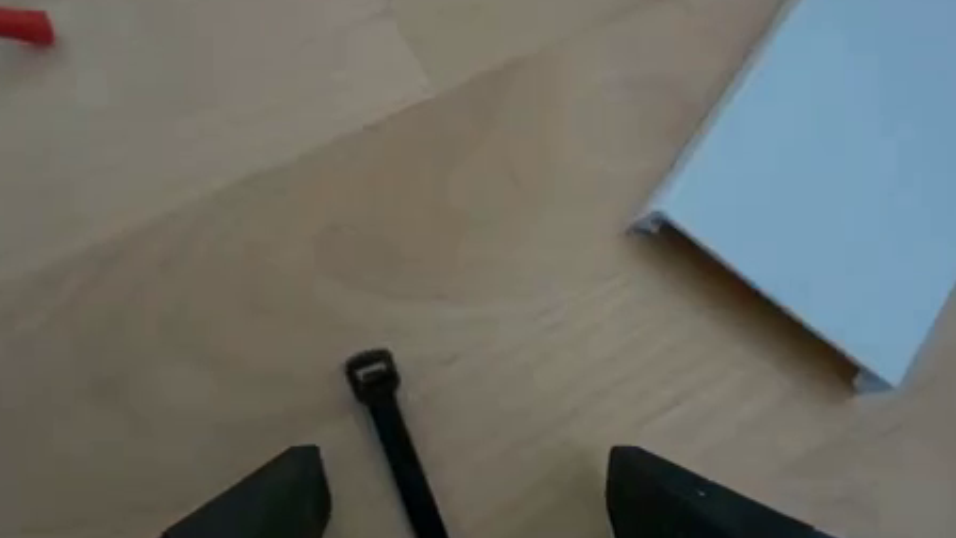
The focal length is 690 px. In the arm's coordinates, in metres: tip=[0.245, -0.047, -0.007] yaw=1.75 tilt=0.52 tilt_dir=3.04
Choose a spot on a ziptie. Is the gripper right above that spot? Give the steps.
Ziptie: at (423, 528)
Going straight down, the gripper lands at: (464, 478)
Error right in the picture ≈ -0.007 m
Error up in the picture ≈ -0.008 m
Picture right, in the arm's axes = (cos(yaw), sin(yaw)) = (cos(1.75), sin(1.75)) = (-0.178, 0.984)
Picture up, in the arm's axes = (-sin(yaw), cos(yaw)) = (-0.984, -0.178)
Move = error right * picture right + error up * picture up = -0.007 * (-0.178, 0.984) + (-0.008) * (-0.984, -0.178) = (0.009, -0.005) m
Target = tip + move = (0.245, -0.047) + (0.009, -0.005) = (0.254, -0.052) m
Length of the move = sqrt(0.009^2 + (-0.005)^2) = 0.010 m
Lined up (within 0.02 m)? 0.010 < 0.02, so yes
